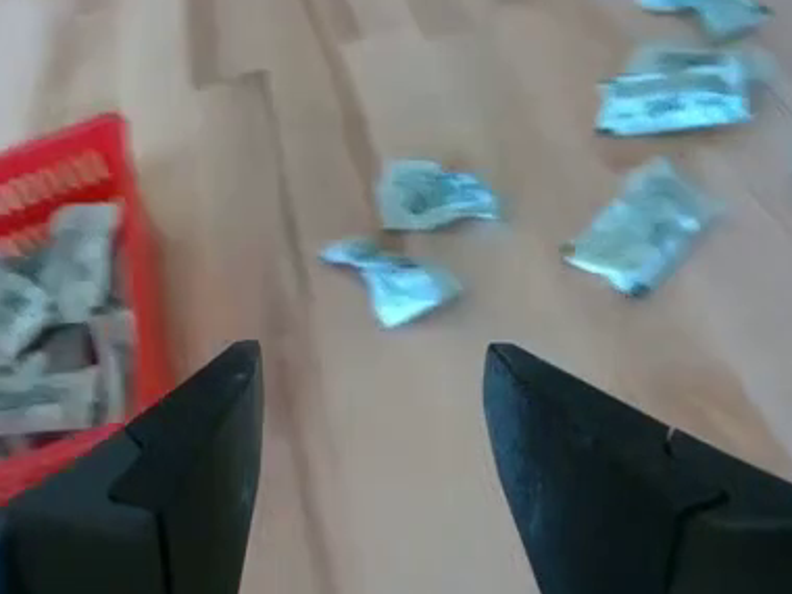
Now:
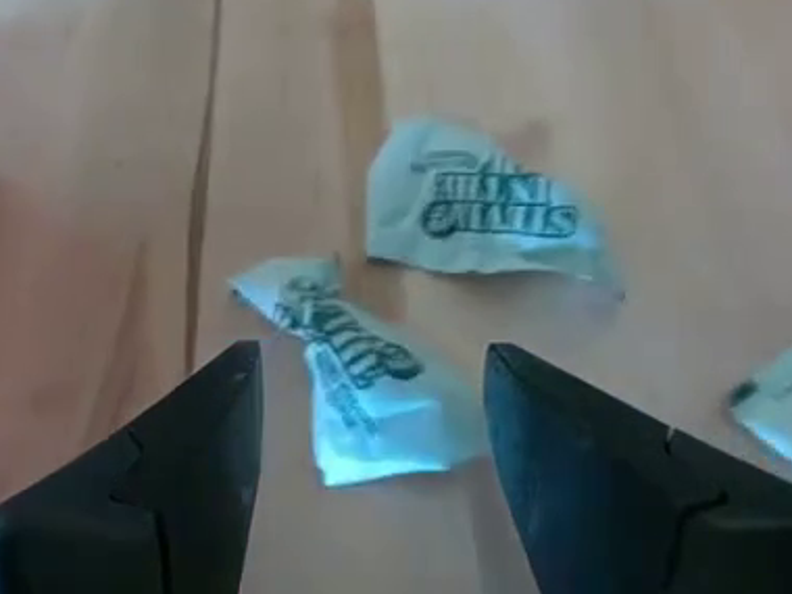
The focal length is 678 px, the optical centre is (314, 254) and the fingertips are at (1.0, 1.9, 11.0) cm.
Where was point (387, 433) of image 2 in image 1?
[409, 293]
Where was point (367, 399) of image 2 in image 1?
[396, 278]
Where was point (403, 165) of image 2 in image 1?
[394, 183]
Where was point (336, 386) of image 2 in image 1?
[380, 279]
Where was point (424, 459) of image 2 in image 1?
[428, 300]
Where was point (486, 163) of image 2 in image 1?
[435, 173]
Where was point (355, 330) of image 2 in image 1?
[386, 254]
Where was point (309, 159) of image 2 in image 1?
[343, 189]
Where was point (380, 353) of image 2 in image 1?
[399, 261]
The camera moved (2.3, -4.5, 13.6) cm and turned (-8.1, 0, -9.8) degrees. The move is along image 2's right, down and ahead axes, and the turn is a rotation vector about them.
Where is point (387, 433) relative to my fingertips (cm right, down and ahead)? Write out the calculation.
In image 1: (409, 293)
Lens distortion: small
Without the rotation = (409, 293) rotated by (8.1, 0, 9.8) degrees = (409, 213)
Disparity in y = 213 - 433 = -220 px
Pixels from centre = 213 - 254 = -41 px
Depth = (focal length * move down - pixels from centre * move ahead) / disparity = (678 * (-4.5) - (-41) * 13.6) / (-220) = (-3051 - (-557.6)) / (-220) = -2493.4 / (-220) = 11.3 cm
Right of the camera = (x - centre x) * depth / focal length = (387 - 314) * 11.3 / 678 = 1.2 cm
Down from the camera = (y - centre y) * depth / focal length = (433 - 254) * 11.3 / 678 = 3.0 cm
From the fingertips = (right, down, depth) - fingertips = (1.2, 3.0, 11.3) - (1.0, 1.9, 11.0) = (0.2, 1.1, 0.3) cm
Between the fingers? maybe
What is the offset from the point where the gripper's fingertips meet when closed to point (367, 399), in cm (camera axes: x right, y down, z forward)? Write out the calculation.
In image 1: (396, 278)
Lens distortion: small
Without the rotation = (396, 278) rotated by (8.1, 0, 9.8) degrees = (399, 196)
Disparity in y = 196 - 399 = -203 px
Pixels from centre = 196 - 254 = -58 px
Depth = (focal length * move down - pixels from centre * move ahead) / disparity = (678 * (-4.5) - (-58) * 13.6) / (-203) = (-3051 - (-788.8)) / (-203) = -2262.2 / (-203) = 11.1 cm
Right of the camera = (x - centre x) * depth / focal length = (367 - 314) * 11.1 / 678 = 0.9 cm
Down from the camera = (y - centre y) * depth / focal length = (399 - 254) * 11.1 / 678 = 2.4 cm
From the fingertips = (right, down, depth) - fingertips = (0.9, 2.4, 11.1) - (1.0, 1.9, 11.0) = (-0.1, 0.5, 0.1) cm
Between the fingers? yes
